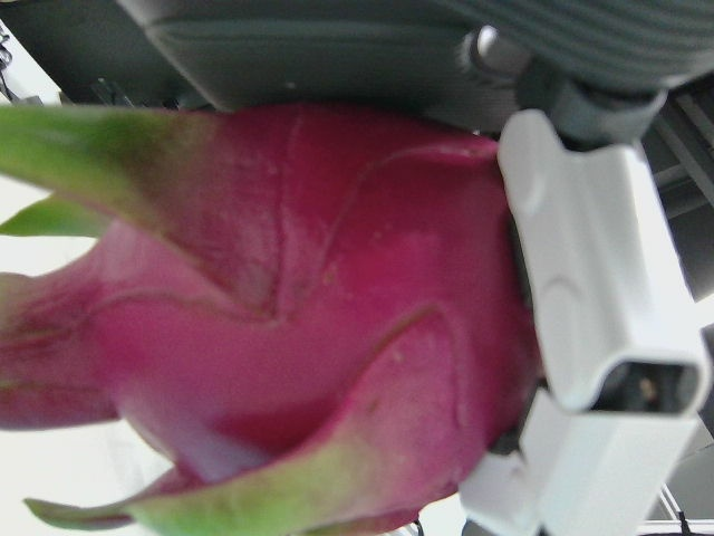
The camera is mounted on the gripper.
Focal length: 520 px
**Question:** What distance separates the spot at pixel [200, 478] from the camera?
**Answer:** 0.095 m

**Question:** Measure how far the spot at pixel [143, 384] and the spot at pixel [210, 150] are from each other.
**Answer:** 0.042 m

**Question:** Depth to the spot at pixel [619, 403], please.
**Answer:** 0.070 m

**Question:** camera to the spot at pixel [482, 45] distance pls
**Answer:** 0.079 m

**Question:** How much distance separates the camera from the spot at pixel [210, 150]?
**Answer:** 0.088 m

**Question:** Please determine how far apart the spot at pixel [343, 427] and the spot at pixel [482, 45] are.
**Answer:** 0.064 m

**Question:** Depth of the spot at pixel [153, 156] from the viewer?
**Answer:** 0.087 m

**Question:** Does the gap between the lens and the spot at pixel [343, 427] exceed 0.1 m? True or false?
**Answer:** false

